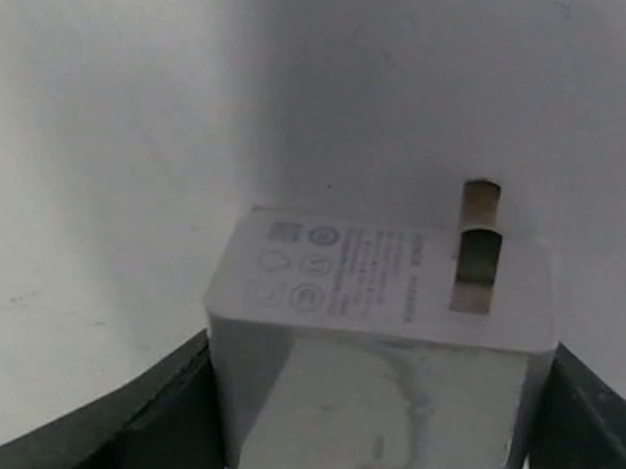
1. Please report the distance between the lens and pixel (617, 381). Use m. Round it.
0.15
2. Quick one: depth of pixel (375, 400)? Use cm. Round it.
12
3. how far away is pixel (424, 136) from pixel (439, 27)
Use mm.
18
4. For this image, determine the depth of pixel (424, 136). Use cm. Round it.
12
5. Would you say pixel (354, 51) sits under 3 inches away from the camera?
no
